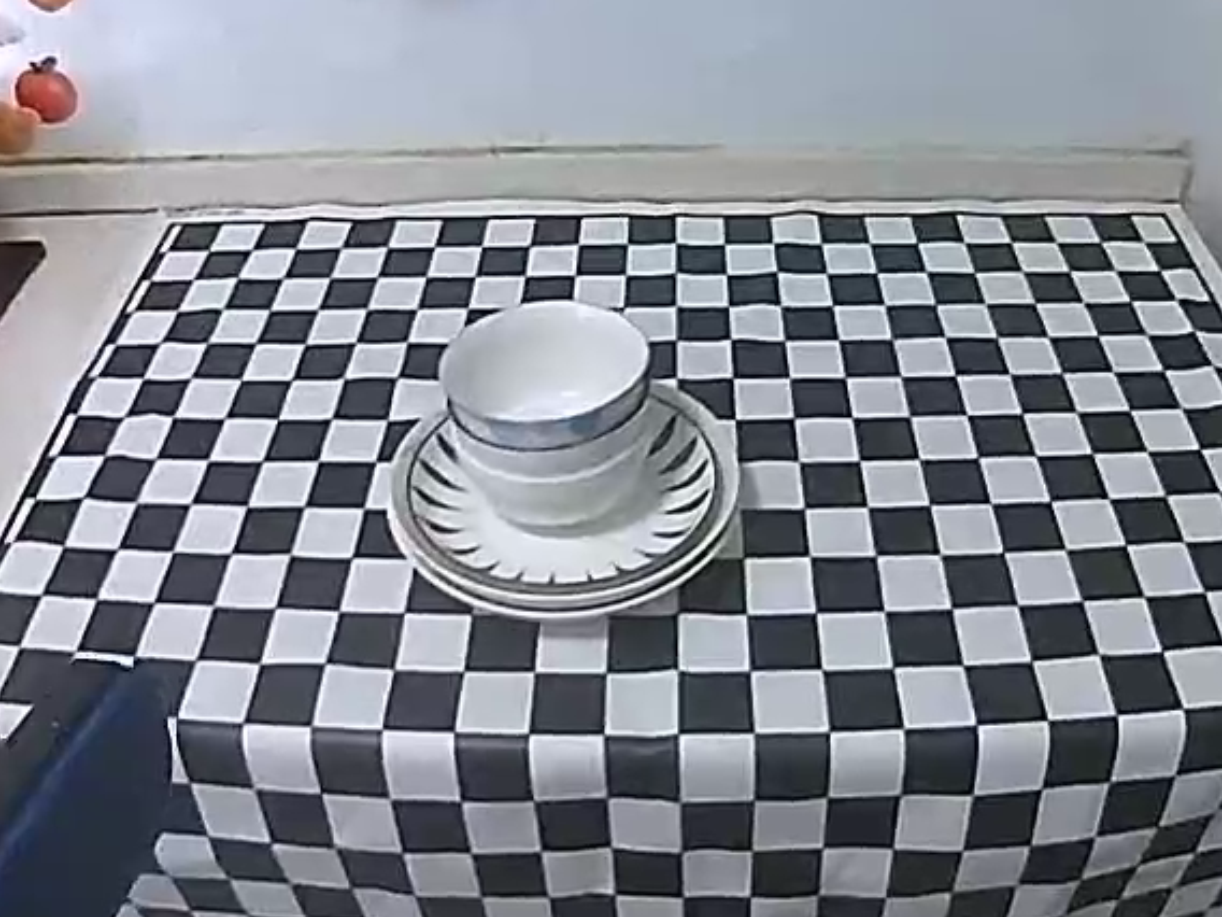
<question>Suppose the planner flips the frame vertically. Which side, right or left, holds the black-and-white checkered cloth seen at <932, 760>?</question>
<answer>right</answer>
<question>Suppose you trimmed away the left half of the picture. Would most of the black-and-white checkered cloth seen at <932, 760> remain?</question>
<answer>yes</answer>
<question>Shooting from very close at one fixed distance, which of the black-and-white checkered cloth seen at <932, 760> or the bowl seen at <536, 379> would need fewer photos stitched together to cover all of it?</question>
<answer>the bowl</answer>
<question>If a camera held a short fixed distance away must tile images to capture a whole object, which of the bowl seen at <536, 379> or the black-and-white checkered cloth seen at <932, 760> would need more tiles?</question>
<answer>the black-and-white checkered cloth</answer>
